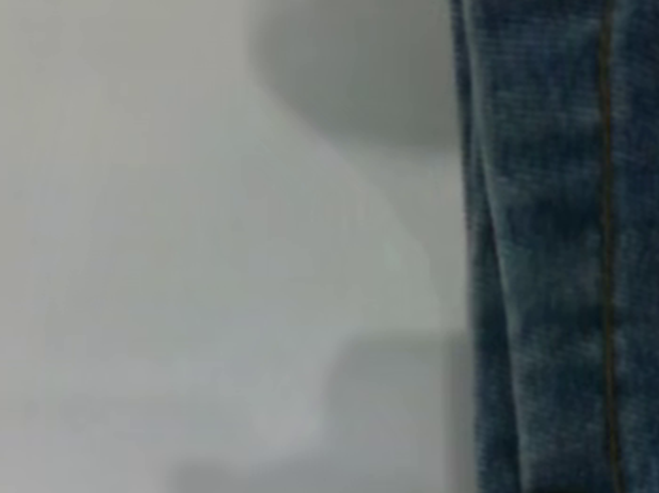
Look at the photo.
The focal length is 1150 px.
Query: Quick one: depth of the stitched hem at pixel (x=548, y=221)? Reply in plain English.
Result: 0.146 m from the camera.
Query: Quick one: depth of the spot at (x=456, y=42)? Reply in plain English.
Result: 0.151 m from the camera.
Query: Quick one: depth of the spot at (x=368, y=81)? Reply in plain English.
Result: 0.153 m from the camera.
Query: Quick one: depth of the spot at (x=172, y=379)? Reply in plain English.
Result: 0.157 m from the camera.
